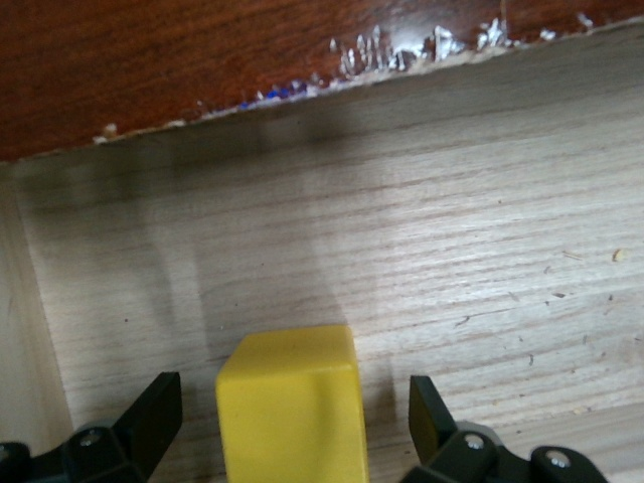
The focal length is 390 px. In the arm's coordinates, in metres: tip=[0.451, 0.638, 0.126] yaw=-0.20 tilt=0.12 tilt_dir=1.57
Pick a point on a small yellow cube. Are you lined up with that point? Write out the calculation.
Small yellow cube: pixel (291, 415)
Spot straight below the gripper: (298, 384)
Offset right in the picture: about 0.000 m
Offset up in the picture: about 0.002 m
Picture right, in the arm's axes = (cos(yaw), sin(yaw)) = (cos(-0.20), sin(-0.20)) = (0.980, -0.199)
Picture up, in the arm's axes = (-sin(yaw), cos(yaw)) = (0.199, 0.980)
Move = offset right * picture right + offset up * picture up = 0.000 * (0.980, -0.199) + 0.002 * (0.199, 0.980) = (0.000, 0.002) m
Goal = tip + move = (0.451, 0.638) + (0.000, 0.002) = (0.451, 0.640) m
Length of the move = sqrt(0.000^2 + 0.002^2) = 0.002 m
Lined up (within 0.02 m)? 0.002 < 0.02, so yes
